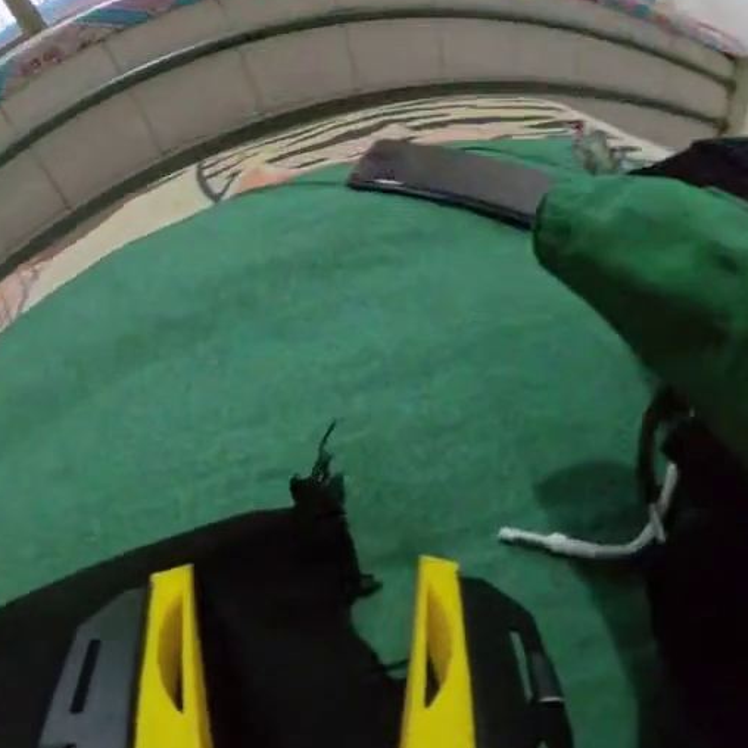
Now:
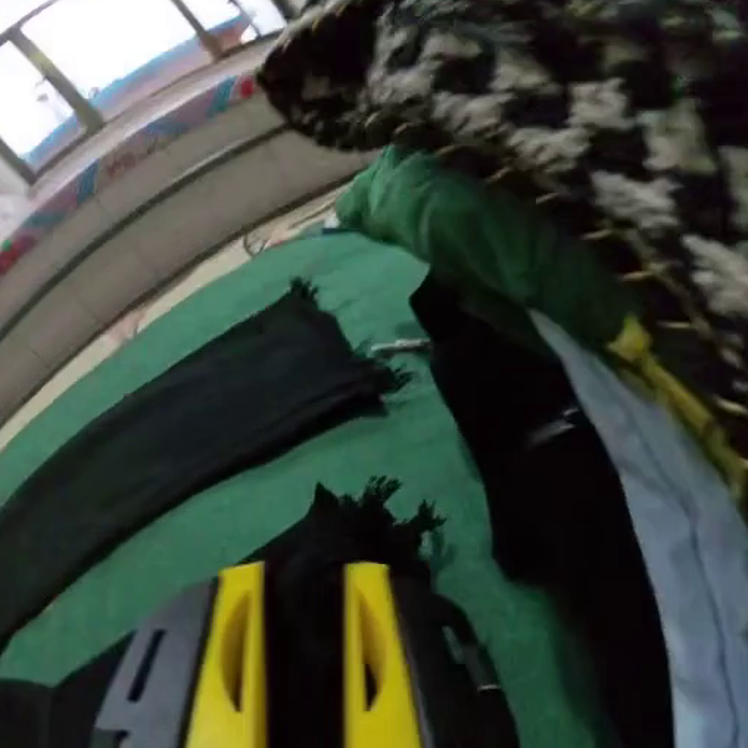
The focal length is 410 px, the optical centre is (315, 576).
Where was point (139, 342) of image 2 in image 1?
[22, 334]
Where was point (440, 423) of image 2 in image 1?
out of view
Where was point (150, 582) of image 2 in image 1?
out of view
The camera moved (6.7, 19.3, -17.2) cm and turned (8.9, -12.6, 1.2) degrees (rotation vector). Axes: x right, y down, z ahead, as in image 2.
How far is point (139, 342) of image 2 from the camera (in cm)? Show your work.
Match in image 1: (22, 334)
Lens distortion: too large to triangulate
Estimated depth: about 55.1 cm
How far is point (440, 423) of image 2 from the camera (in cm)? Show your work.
Match in image 1: out of view, so can't triangulate
Estimated depth: about 26.0 cm
